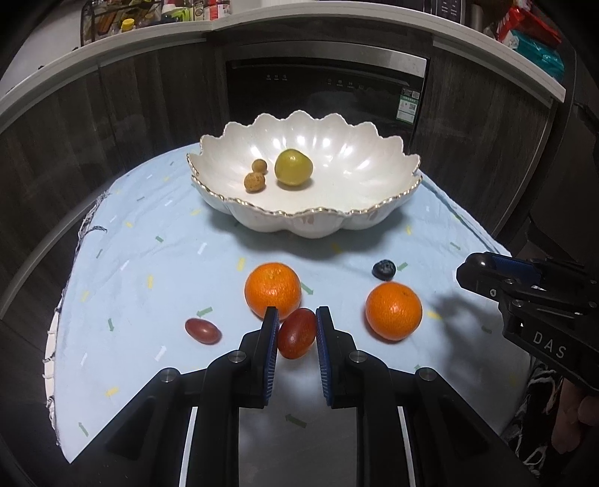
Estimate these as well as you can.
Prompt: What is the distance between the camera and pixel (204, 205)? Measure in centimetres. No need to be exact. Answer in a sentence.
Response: Pixel (204, 205) sits 27 cm from the camera.

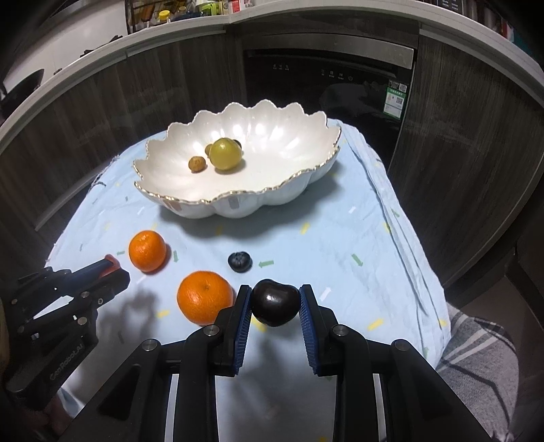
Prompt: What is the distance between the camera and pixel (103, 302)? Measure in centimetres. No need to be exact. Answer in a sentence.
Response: Pixel (103, 302) sits 11 cm from the camera.

